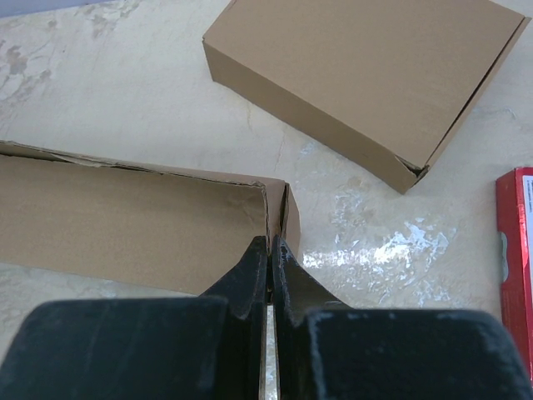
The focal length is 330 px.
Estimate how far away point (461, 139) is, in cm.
34.6
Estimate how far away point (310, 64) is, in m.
0.316
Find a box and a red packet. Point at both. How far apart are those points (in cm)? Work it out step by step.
Box: pixel (126, 217), depth ~ 18.5 cm
Red packet: pixel (516, 251), depth ~ 28.3 cm
Offset across the image ~ 29.8 cm
Depth offset = 28.3 - 18.5 = 9.8 cm
Straight-line distance = sqrt(offset across the image**2 + depth offset**2) = sqrt(29.8**2 + 9.8**2) = 31.4 cm
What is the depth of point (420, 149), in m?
0.283
